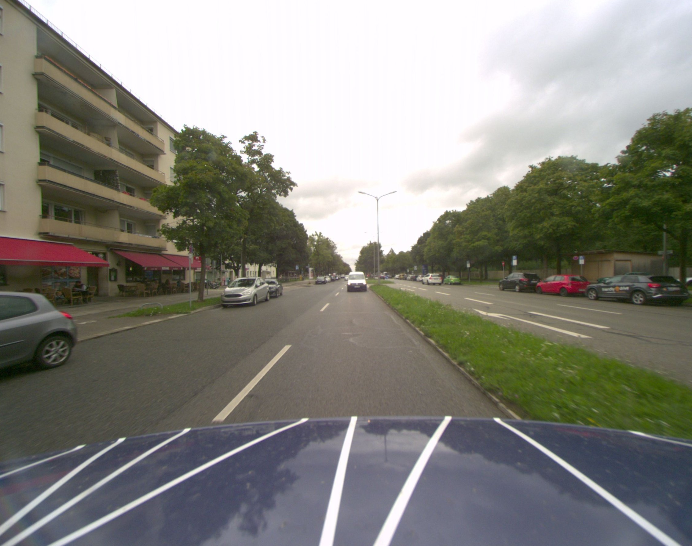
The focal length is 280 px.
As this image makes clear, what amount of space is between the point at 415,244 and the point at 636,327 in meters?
55.8

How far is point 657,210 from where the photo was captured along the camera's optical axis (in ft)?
41.7

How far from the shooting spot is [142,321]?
1125 centimetres

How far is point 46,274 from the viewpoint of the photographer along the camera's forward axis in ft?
50.7

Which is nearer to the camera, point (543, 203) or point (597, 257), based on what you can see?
point (543, 203)

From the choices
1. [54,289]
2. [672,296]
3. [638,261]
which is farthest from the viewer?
[638,261]

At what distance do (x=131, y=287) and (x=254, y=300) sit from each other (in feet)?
37.3

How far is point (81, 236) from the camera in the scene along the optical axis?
1668 centimetres

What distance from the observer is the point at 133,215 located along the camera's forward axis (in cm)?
2206

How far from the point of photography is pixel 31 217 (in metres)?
14.6

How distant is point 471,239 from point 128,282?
37.6 m

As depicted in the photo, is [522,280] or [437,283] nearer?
[522,280]

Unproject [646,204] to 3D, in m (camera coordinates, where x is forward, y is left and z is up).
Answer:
(12.82, -14.32, 3.27)

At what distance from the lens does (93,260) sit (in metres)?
15.9

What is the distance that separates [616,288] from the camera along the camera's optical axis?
45.9 feet

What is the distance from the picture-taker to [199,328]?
9480 millimetres

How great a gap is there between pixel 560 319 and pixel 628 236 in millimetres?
42473

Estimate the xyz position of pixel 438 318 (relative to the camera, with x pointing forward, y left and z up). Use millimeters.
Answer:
(7642, -2596, -1276)

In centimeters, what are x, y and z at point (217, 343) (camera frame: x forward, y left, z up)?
(719, 328, -180)

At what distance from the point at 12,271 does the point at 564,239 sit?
1358 inches

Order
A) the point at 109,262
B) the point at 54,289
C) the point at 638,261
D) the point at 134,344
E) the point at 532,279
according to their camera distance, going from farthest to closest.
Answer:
the point at 638,261, the point at 532,279, the point at 109,262, the point at 54,289, the point at 134,344

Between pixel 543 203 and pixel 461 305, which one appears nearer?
pixel 461 305

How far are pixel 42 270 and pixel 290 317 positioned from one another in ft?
46.8
